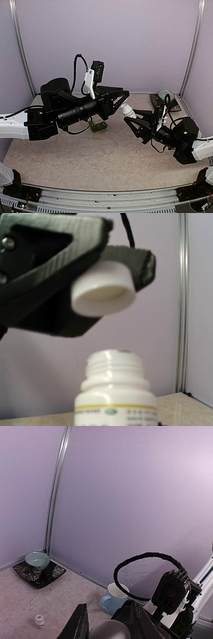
How far would I have to move to get from the bottle located at 115,390 to the point at 27,274 in a straight line? In cm, please. Roughly is fine. Say it as you would aloud.
Seven centimetres
How long would a straight line from the point at 41,353 to the point at 17,416 be? In cm, please. Roughly is fine. Say it as you would aloud.
Twenty-four centimetres
Could you check which is nearer to the camera, the bottle located at 115,390 or the point at 41,353?
The bottle located at 115,390
Tell me how far into the scene the point at 86,285 sits, measured from the camera. In cm, please. Roughly is fine. Say it as you would aloud.
Nine centimetres
